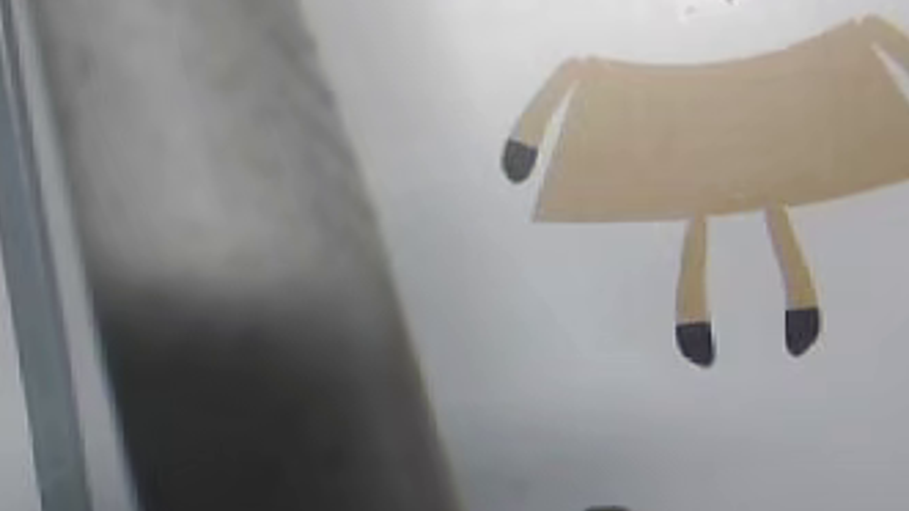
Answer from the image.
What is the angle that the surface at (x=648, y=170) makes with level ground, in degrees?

1 degree

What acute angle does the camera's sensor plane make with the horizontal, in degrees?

6 degrees

